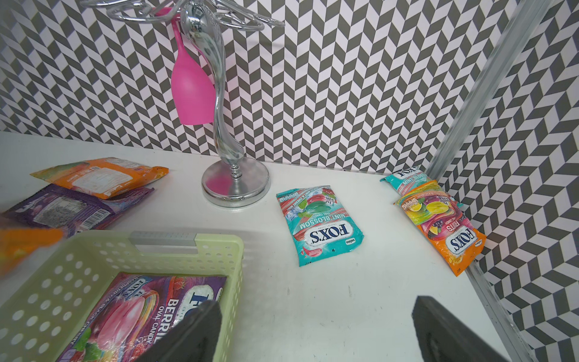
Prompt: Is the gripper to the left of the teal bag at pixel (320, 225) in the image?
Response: Yes.

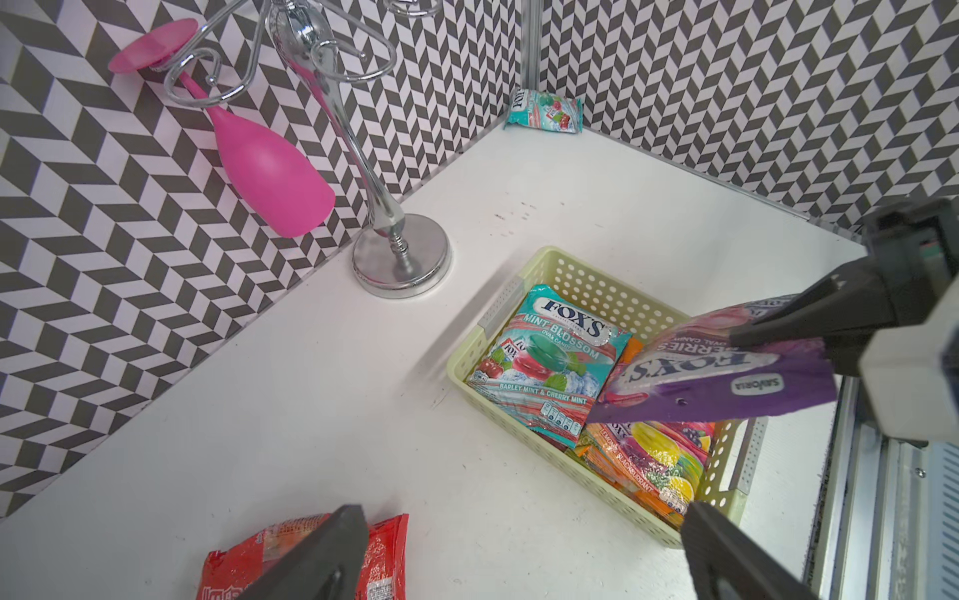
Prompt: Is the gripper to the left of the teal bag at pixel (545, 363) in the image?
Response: Yes.

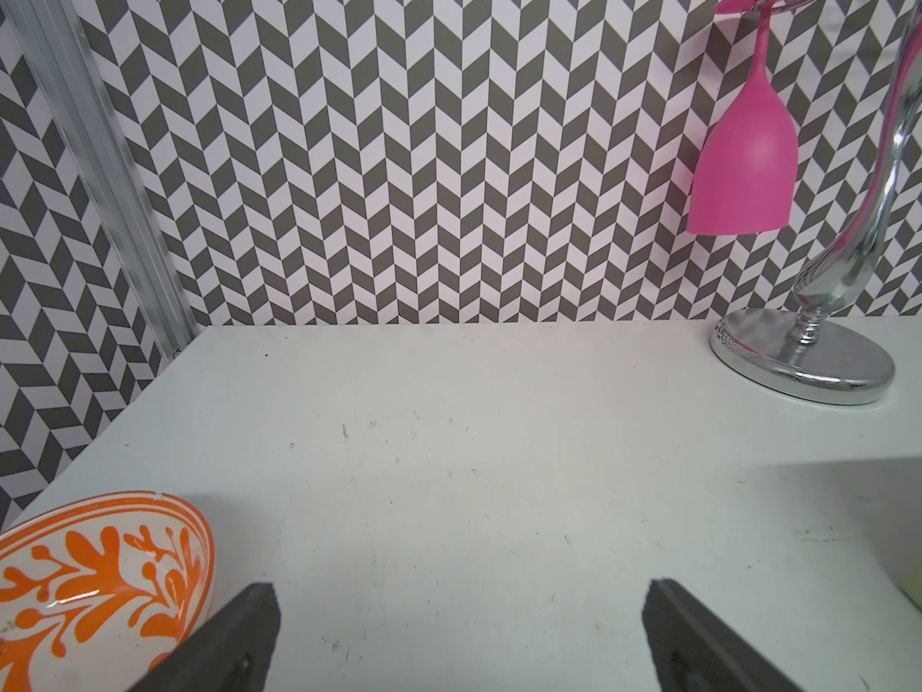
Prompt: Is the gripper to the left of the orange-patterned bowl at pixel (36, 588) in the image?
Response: No.

